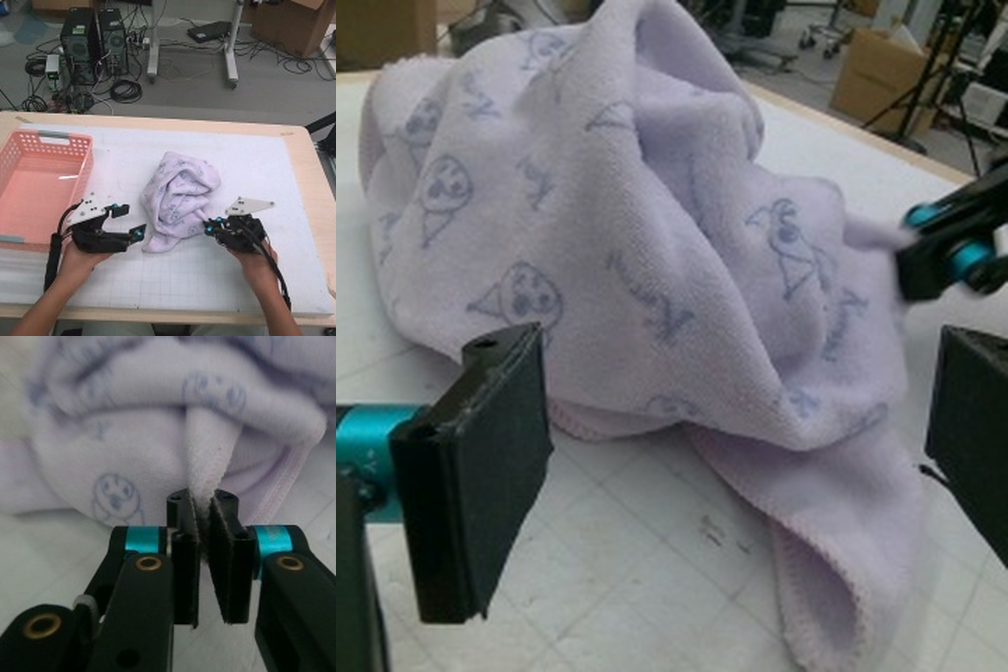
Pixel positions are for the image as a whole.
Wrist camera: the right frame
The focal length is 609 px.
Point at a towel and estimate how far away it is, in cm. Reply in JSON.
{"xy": [648, 253], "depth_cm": 14.5}
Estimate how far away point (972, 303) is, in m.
0.306
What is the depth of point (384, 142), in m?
0.214
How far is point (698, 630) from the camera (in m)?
0.142
